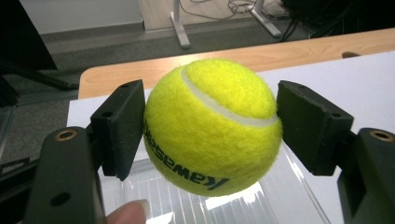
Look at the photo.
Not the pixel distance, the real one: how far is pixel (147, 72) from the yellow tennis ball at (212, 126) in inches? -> 12.6 inches.
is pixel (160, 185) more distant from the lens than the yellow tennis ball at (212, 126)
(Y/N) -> Y.
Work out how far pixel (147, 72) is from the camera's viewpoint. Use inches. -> 14.6 inches.
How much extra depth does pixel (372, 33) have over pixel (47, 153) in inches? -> 17.4 inches.
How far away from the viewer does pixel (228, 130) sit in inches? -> 3.0 inches.
